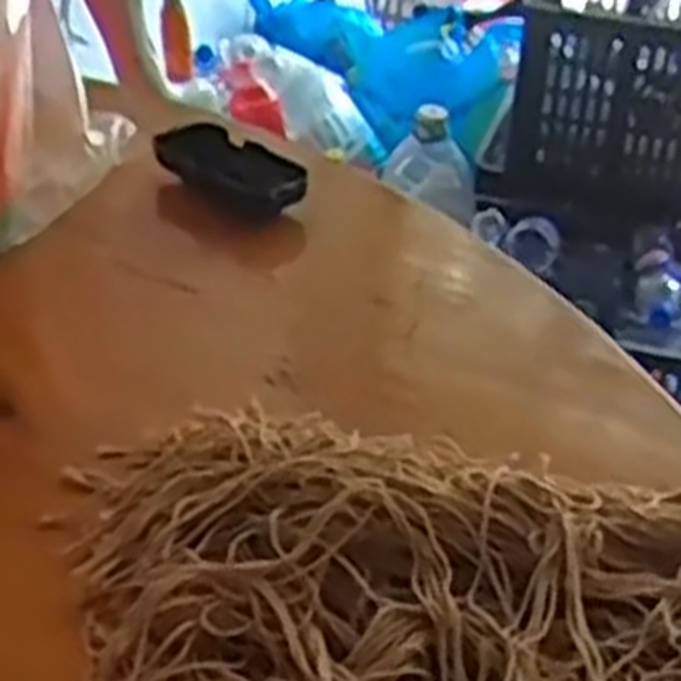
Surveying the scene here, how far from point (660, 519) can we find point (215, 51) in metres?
1.733

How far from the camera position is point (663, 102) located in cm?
175.3

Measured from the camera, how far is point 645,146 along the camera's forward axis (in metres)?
1.776

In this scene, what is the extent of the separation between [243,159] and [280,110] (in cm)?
137.0

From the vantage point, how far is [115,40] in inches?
62.78

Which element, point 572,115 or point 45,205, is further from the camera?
point 572,115

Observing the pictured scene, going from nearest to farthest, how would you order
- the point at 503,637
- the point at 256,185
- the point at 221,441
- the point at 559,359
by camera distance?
the point at 503,637 < the point at 221,441 < the point at 559,359 < the point at 256,185

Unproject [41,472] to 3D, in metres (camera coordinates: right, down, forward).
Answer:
(-0.141, 0.063, 0.604)

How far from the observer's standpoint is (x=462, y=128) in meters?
2.282

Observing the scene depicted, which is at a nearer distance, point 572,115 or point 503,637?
point 503,637

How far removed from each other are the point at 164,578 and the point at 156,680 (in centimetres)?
4.5

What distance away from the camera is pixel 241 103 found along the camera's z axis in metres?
2.132

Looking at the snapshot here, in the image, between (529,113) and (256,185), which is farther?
(529,113)

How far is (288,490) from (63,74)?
36.3cm

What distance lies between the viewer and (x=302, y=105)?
2.248 metres

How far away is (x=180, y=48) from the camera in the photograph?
1646 mm

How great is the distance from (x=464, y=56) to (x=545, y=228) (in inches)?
24.56

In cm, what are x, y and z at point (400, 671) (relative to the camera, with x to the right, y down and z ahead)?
(2.3, 12.6, 46.9)

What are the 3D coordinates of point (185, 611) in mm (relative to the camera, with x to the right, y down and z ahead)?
(-62, 108, 500)

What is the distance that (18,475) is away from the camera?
0.605m

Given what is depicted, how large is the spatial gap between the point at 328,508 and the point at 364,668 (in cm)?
7.9

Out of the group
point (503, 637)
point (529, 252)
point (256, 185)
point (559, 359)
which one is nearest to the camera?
point (503, 637)

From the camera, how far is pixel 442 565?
511 mm
